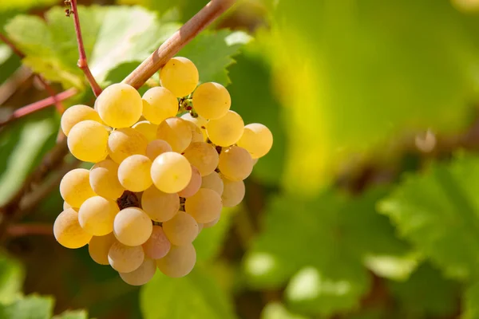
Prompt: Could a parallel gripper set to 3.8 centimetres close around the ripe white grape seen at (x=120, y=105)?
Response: Yep

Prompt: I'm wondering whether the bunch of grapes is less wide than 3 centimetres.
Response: Nope

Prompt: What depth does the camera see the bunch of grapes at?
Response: 24.5 centimetres

